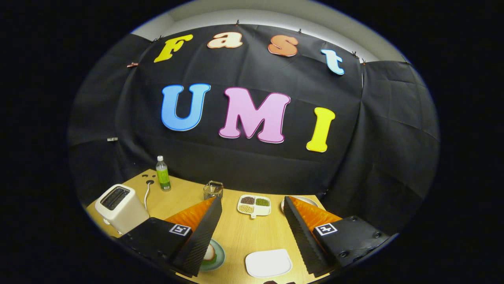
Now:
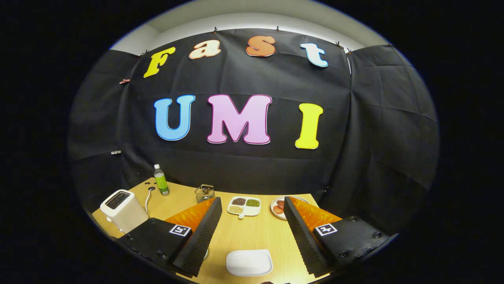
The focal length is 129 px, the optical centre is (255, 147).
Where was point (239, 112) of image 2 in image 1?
[257, 108]
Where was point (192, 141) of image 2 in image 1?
[201, 133]
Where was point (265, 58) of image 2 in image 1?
[286, 57]
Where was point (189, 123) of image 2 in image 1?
[201, 113]
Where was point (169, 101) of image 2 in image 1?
[180, 88]
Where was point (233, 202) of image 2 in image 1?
[242, 201]
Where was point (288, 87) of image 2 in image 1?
[306, 89]
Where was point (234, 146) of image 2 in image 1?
[246, 142]
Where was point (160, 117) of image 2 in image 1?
[167, 104]
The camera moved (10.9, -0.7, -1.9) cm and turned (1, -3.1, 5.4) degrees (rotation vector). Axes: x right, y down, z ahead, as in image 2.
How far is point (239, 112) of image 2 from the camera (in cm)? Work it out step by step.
Match in image 1: (257, 108)
Lens distortion: too large to triangulate
Estimated depth: about 68.9 cm
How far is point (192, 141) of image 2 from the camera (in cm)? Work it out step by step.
Match in image 1: (201, 133)
Lens distortion: too large to triangulate
Estimated depth: about 72.1 cm
